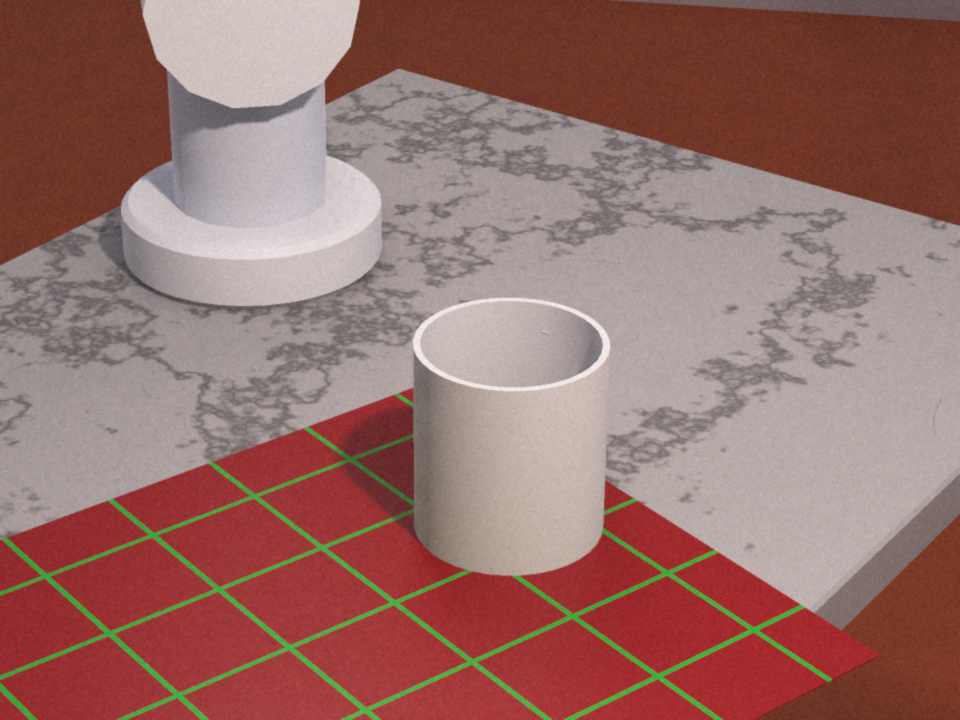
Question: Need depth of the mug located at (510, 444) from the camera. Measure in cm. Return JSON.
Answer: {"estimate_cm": 102}

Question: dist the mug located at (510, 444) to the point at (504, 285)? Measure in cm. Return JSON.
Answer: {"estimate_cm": 29}

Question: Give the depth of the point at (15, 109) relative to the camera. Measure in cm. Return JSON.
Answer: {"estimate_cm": 383}

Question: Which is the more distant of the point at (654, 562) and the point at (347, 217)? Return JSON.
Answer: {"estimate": "point at (347, 217)"}

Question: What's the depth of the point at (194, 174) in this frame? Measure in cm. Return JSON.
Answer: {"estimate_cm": 127}

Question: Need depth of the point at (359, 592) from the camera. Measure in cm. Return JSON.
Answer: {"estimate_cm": 103}

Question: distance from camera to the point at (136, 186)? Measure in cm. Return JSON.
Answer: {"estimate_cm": 132}

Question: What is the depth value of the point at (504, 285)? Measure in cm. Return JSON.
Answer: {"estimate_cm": 129}

